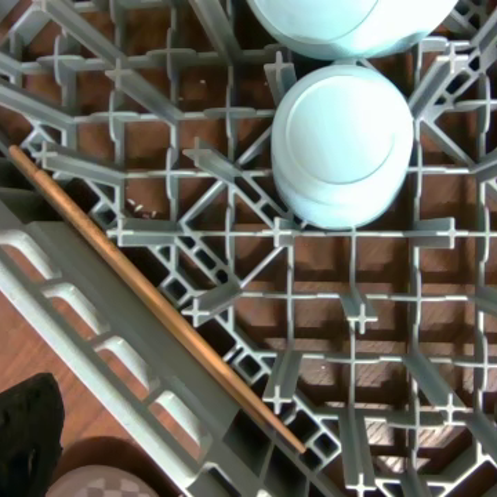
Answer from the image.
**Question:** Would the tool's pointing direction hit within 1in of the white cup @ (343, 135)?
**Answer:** no

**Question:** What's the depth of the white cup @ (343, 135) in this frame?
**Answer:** ~7.0in

